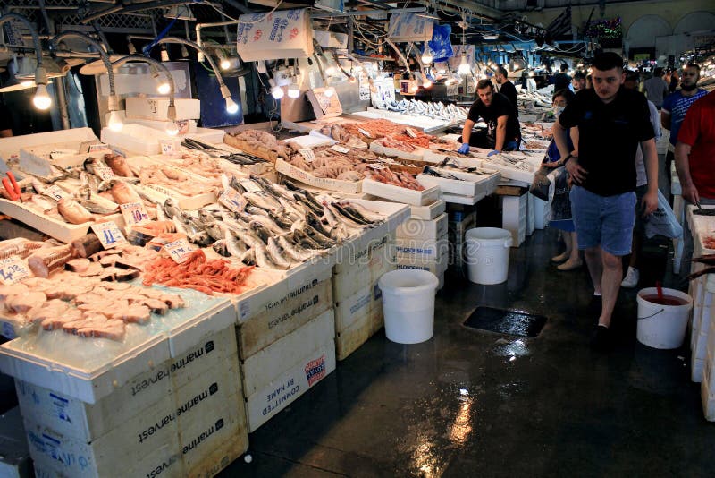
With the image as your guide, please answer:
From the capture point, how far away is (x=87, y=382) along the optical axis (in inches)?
103

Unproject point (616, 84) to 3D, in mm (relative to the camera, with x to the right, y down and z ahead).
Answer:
(1942, -1157, 4484)

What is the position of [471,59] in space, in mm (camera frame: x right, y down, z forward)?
(2524, -3969, 13234)

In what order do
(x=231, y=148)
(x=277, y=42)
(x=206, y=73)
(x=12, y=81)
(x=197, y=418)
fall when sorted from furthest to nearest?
1. (x=206, y=73)
2. (x=231, y=148)
3. (x=277, y=42)
4. (x=12, y=81)
5. (x=197, y=418)

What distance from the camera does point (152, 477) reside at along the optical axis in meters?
3.13

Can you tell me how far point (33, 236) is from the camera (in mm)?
4316

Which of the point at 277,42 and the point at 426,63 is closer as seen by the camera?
the point at 277,42

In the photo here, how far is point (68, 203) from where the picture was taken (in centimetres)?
436

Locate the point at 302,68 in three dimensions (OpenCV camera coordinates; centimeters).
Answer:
(-84, -259, 908)

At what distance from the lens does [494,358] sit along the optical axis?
4.82 metres

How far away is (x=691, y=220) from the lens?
4.43 meters

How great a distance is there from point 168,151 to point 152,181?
39.3 inches

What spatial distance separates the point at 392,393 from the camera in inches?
171

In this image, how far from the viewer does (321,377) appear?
456 centimetres

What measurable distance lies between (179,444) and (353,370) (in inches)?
68.3

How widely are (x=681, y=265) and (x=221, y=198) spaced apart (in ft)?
15.7

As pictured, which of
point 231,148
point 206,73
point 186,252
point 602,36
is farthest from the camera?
point 602,36

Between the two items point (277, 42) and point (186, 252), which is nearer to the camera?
point (186, 252)

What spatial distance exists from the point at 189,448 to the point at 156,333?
2.56 ft

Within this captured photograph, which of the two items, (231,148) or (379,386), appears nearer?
(379,386)

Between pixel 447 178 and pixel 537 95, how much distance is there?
12.9 meters

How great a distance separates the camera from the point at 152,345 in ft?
9.51

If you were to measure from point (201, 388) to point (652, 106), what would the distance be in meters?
4.84
